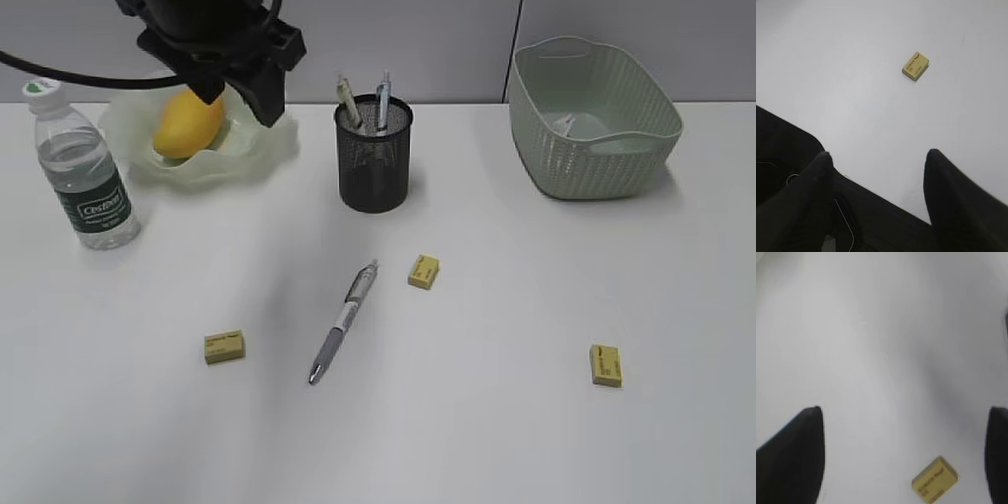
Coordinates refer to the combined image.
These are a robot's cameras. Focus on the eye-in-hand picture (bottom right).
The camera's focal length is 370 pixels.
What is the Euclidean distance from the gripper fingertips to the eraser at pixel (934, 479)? 0.202 metres
